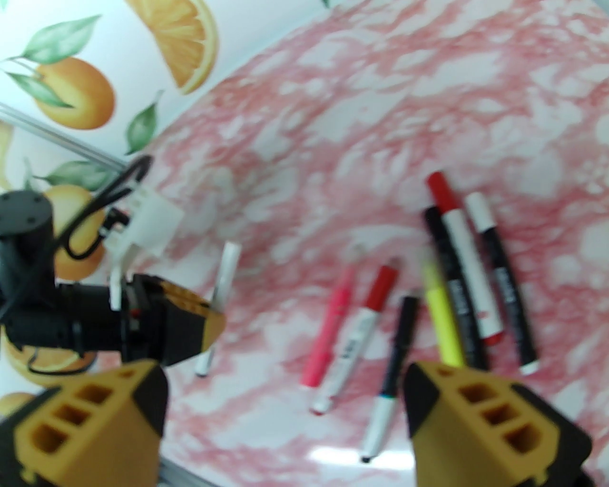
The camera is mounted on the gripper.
To be level with the red cap at 436,181, the gripper must still advance 168 mm.
Along its own axes, the gripper should go toward the red cap at 436,181 by 120 mm right and 11 mm up.
To face the black-labelled white marker pen at 478,210 head-on, the hand should translate 143 mm right and 3 mm up.
